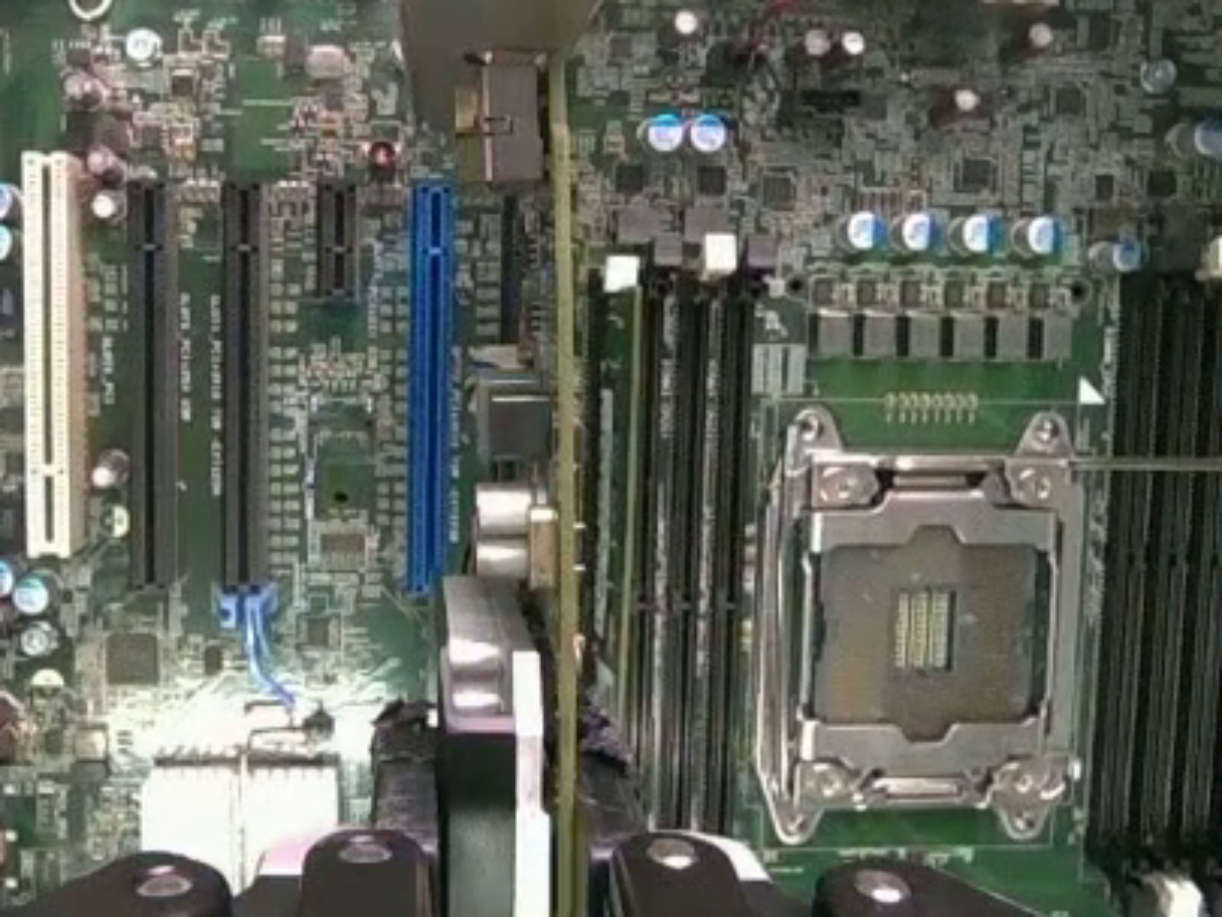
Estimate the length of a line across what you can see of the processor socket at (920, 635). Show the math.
Real size ≈ 8.4 cm
Opposite edges: (916, 807), (925, 454)
Size in pixels = √((925 - 916)² + (807 - 454)²) = 353 px
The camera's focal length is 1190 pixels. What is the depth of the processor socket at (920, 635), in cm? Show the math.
Distance from the camera = focal length · real size / size in pixels = 1190 · 8.4 / 353 = 28.3 cm
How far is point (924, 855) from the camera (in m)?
0.282
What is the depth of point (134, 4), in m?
0.260
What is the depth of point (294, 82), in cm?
26.2
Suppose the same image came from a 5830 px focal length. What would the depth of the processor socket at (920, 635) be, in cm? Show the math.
Distance from the camera = focal length · real size / size in pixels = 5830 · 8.4 / 353 = 138.7 cm
